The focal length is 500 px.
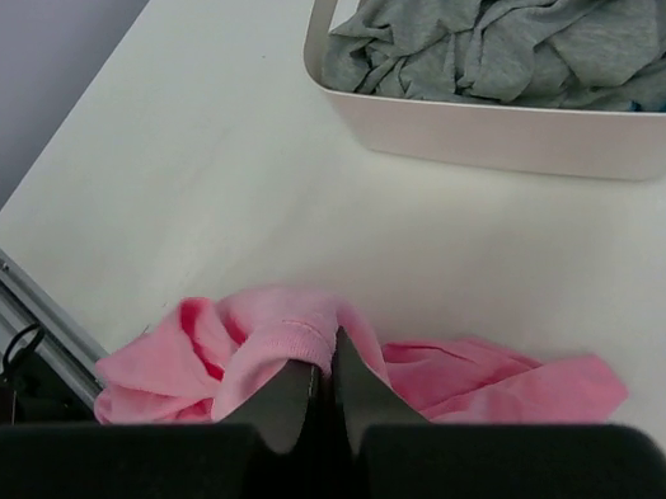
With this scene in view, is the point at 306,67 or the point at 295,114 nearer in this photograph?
the point at 306,67

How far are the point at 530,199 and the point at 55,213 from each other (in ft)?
1.69

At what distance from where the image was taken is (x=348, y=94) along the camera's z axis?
0.36 metres

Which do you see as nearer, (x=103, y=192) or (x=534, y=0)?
(x=534, y=0)

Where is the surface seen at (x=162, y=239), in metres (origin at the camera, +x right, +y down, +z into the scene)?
(-0.178, -0.010, 0.518)

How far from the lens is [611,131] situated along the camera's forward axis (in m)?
0.32

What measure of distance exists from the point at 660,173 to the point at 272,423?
1.286 ft

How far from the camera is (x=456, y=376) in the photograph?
0.36 meters

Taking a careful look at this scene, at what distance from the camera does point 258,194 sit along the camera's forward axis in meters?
0.50

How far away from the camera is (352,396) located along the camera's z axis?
91 mm

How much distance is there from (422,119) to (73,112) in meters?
0.47

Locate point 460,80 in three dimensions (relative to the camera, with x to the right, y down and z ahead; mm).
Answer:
(90, -119, 355)

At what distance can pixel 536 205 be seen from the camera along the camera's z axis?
40.8 cm

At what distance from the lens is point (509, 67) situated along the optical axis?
0.33 m

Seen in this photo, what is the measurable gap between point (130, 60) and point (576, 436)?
681mm

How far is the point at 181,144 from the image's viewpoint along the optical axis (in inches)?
21.55

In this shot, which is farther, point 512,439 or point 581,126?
point 581,126

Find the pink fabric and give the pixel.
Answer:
(276, 330)
